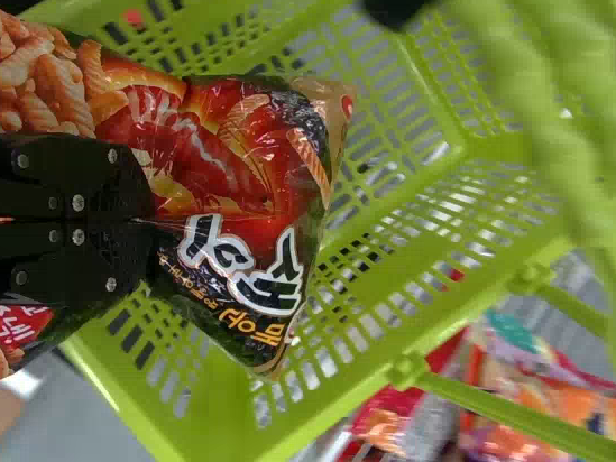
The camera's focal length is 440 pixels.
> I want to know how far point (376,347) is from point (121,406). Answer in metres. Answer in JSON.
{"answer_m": 0.139}
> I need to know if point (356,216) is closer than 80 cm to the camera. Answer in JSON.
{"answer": true}
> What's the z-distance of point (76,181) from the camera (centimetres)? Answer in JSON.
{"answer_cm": 13.2}
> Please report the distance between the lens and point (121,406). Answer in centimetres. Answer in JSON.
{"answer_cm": 23.1}
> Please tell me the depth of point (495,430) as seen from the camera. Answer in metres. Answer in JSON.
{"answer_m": 0.334}
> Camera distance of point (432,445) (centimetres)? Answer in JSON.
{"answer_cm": 37.7}
